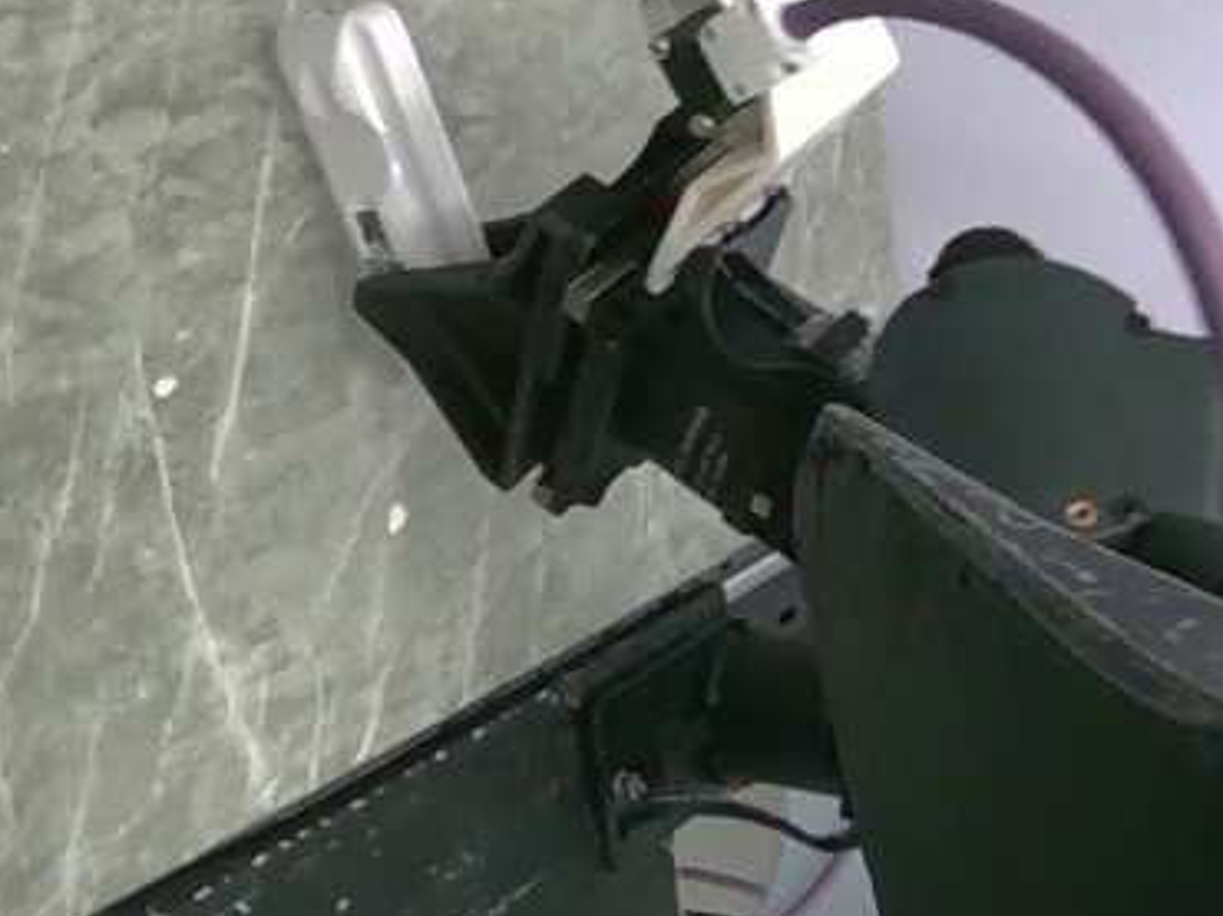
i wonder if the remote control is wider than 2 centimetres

Yes.

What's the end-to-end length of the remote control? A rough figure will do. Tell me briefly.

Estimated 8 centimetres.

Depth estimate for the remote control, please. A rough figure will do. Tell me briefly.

I'd say 42 centimetres.

